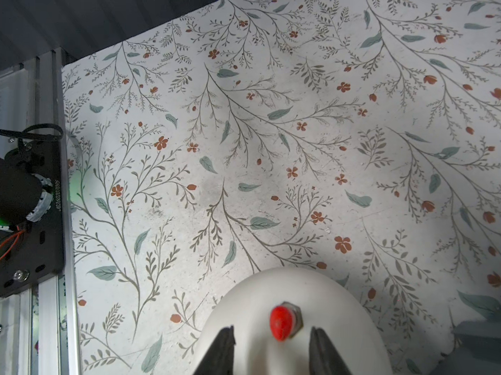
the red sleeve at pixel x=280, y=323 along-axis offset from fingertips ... 0.3 in
